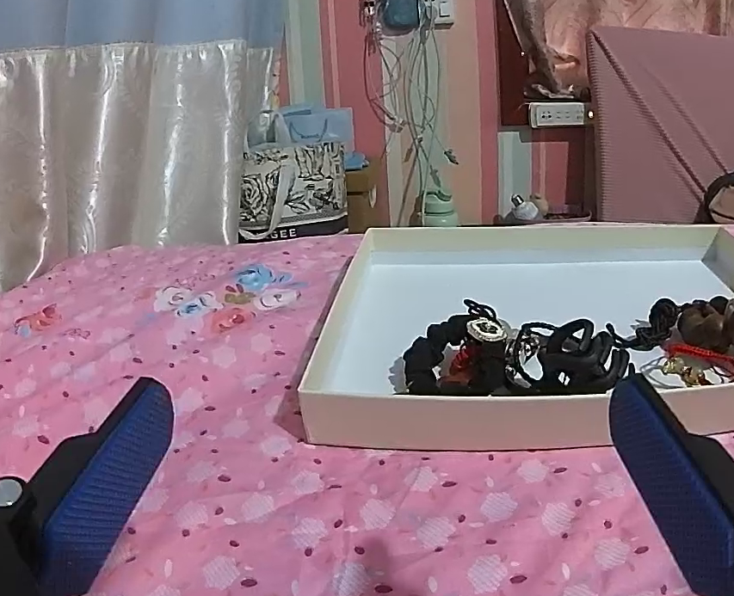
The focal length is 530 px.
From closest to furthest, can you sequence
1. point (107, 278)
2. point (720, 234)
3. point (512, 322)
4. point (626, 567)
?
point (626, 567)
point (512, 322)
point (720, 234)
point (107, 278)

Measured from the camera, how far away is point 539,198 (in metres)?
1.332

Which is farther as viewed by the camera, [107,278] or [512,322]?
[107,278]

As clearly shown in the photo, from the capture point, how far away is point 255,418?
0.920 feet

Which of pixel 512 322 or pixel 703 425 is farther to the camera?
pixel 512 322

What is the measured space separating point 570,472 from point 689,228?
30.4 cm

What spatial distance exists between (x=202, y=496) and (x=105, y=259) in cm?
37.2

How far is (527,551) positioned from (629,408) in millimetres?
124

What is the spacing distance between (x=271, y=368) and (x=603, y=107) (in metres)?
1.120

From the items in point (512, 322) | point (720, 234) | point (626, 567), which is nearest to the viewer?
point (626, 567)

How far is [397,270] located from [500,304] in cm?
10.3

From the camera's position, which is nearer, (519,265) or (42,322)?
(42,322)

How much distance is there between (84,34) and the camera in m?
0.498

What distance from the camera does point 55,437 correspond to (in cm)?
24.9

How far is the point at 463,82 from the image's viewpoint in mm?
1225

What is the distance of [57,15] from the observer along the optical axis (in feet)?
1.386

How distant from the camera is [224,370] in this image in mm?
318

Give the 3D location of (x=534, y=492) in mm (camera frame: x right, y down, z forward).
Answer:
(73, 88, 218)

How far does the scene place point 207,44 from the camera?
69.7 cm

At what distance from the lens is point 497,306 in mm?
383

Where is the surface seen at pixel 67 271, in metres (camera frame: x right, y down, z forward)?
(-0.307, -0.019, 0.484)

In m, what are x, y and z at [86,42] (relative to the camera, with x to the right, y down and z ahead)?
(-0.332, -0.286, 0.505)

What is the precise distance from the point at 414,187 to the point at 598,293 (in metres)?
0.997
